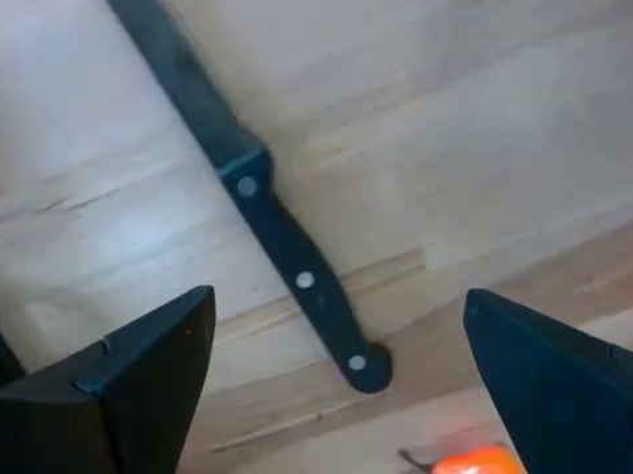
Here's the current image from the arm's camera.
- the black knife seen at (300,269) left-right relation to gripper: Left
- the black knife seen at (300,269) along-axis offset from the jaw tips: 51 millimetres
